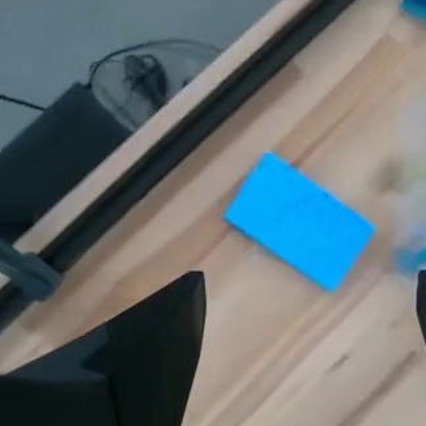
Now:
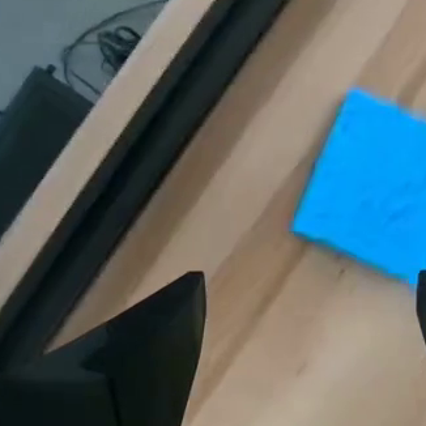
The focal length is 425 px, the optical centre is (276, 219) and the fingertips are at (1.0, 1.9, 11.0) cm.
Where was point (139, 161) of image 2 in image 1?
[151, 170]
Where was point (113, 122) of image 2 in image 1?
[139, 147]
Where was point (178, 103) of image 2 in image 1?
[178, 142]
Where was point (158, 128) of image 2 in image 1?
[162, 155]
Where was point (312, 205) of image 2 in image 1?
[236, 208]
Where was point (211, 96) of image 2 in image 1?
[196, 141]
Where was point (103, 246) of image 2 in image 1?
[115, 215]
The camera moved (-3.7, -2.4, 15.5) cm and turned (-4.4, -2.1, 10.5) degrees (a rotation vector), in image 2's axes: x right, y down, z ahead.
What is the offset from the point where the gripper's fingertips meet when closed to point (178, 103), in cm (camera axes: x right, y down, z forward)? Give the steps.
In image 1: (178, 142)
Lens distortion: small, but the shift is too small to rely on once the turn is undone
Estimated depth ≈ 16.1 cm
Right of the camera = (x - centre x) * depth / focal length = (178 - 276) * 16.1 / 425 = -3.7 cm
Down from the camera = (y - centre y) * depth / focal length = (103 - 219) * 16.1 / 425 = -4.4 cm
From the fingertips = (right, down, depth) - fingertips = (-3.7, -4.4, 16.1) - (1.0, 1.9, 11.0) = (-4.7, -6.3, 5.1) cm
Is that point where the fingertips would close? no
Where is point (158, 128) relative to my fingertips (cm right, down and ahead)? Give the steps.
In image 1: (162, 155)
Lens distortion: small, but the shift is too small to rely on once the turn is undone
Estimated depth ≈ 16.1 cm
Right of the camera = (x - centre x) * depth / focal length = (158 - 276) * 16.1 / 425 = -4.5 cm
Down from the camera = (y - centre y) * depth / focal length = (128 - 219) * 16.1 / 425 = -3.4 cm
From the fingertips = (right, down, depth) - fingertips = (-4.5, -3.4, 16.1) - (1.0, 1.9, 11.0) = (-5.5, -5.3, 5.1) cm
Is that point where the fingertips would close? no
